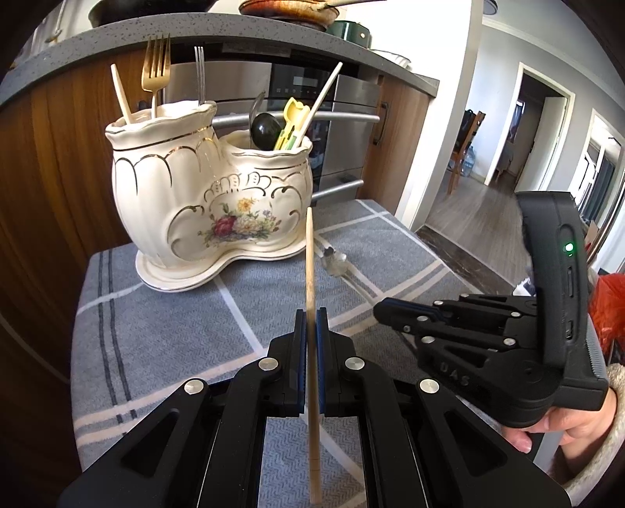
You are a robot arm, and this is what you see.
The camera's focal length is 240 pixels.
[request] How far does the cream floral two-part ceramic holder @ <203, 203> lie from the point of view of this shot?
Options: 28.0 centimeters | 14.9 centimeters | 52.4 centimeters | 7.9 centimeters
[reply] 14.9 centimeters
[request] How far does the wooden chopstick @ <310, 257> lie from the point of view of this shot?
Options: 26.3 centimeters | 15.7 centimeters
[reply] 15.7 centimeters
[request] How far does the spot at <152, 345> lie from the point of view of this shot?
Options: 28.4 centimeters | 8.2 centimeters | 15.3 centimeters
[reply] 15.3 centimeters
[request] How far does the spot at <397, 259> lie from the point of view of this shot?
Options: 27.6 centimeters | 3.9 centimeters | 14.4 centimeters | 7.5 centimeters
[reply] 27.6 centimeters
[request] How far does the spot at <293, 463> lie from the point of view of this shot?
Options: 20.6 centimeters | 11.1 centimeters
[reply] 11.1 centimeters
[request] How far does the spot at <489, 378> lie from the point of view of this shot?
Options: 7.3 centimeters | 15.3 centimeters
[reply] 7.3 centimeters
